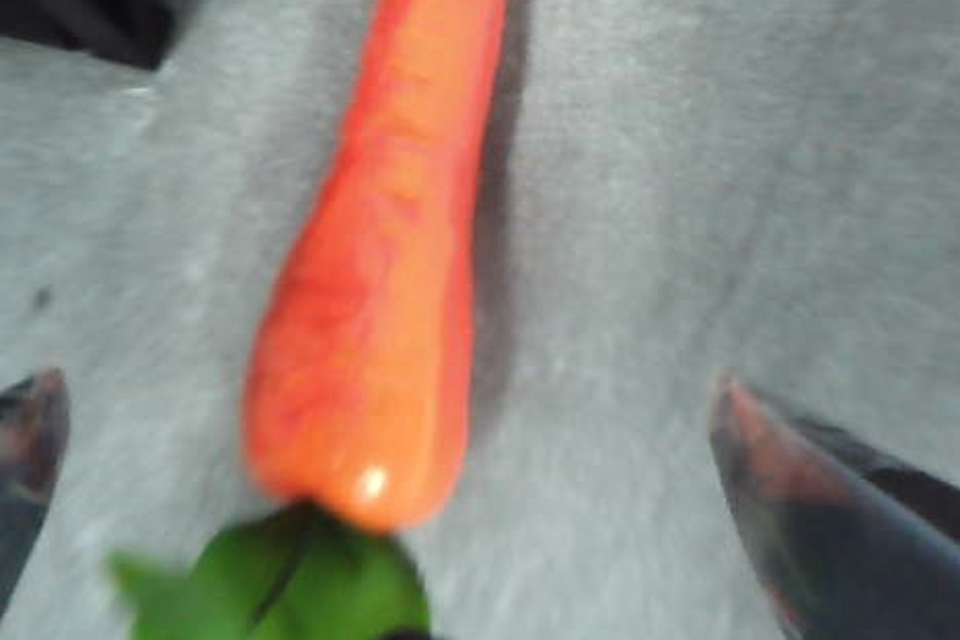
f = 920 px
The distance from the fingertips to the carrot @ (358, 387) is 0.9 inches.
